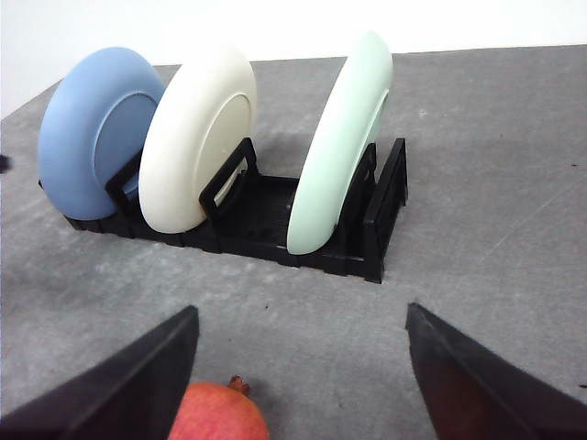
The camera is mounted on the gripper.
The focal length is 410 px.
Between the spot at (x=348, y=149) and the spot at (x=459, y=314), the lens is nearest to the spot at (x=348, y=149).
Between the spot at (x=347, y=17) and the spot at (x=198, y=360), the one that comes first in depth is the spot at (x=198, y=360).
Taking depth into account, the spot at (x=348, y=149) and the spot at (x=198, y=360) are 22 cm apart.
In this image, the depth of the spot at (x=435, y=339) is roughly 10 cm.
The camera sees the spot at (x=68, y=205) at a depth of 43 cm.
